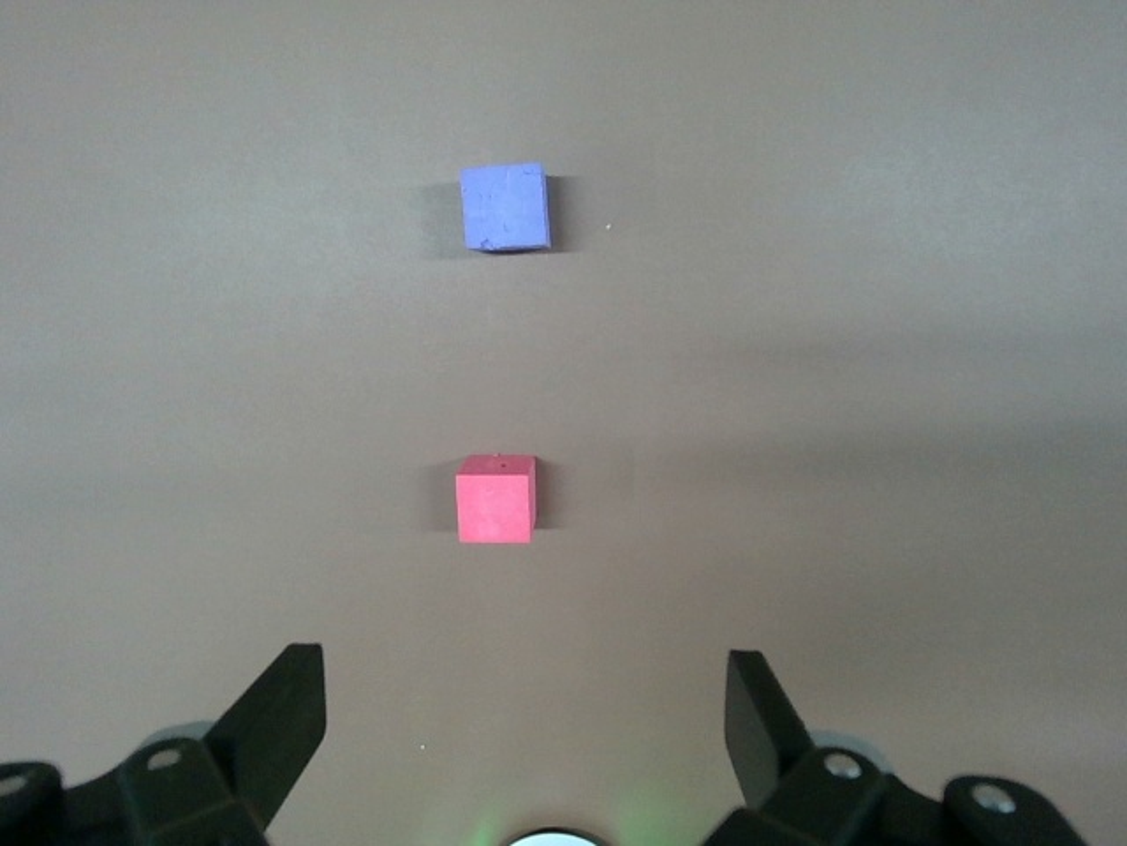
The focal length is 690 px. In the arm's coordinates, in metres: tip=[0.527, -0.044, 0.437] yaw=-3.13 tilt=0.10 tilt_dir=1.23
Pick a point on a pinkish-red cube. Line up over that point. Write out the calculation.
Pinkish-red cube: at (495, 485)
Going straight down, the gripper lands at: (574, 409)
Offset right in the picture ≈ -0.064 m
Offset up in the picture ≈ -0.052 m
Picture right, in the arm's axes = (cos(yaw), sin(yaw)) = (cos(-3.13), sin(-3.13)) = (-1.000, -0.012)
Picture up, in the arm's axes = (-sin(yaw), cos(yaw)) = (0.012, -1.000)
Move = offset right × picture right + offset up × picture up = -0.064 × (-1.000, -0.012) + (-0.052) × (0.012, -1.000) = (0.063, 0.053) m
Target = tip + move = (0.527, -0.044) + (0.063, 0.053) = (0.590, 0.009) m
Distance to move = √(0.063² + 0.053²) = 0.082 m
Lined up to begin with (within 0.02 m)? 0.082 ≥ 0.02, so no
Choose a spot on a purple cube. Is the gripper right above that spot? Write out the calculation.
Purple cube: at (502, 194)
Going straight down, the gripper lands at: (574, 409)
Offset right in the picture ≈ -0.048 m
Offset up in the picture ≈ 0.172 m
Picture right, in the arm's axes = (cos(yaw), sin(yaw)) = (cos(-3.13), sin(-3.13)) = (-1.000, -0.012)
Picture up, in the arm's axes = (-sin(yaw), cos(yaw)) = (0.012, -1.000)
Move = offset right × picture right + offset up × picture up = -0.048 × (-1.000, -0.012) + 0.172 × (0.012, -1.000) = (0.050, -0.171) m
Target = tip + move = (0.527, -0.044) + (0.050, -0.171) = (0.577, -0.215) m
Distance to move = √(0.050² + (-0.171)²) = 0.178 m
Lined up (within 0.02 m)? 0.178 ≥ 0.02, so no
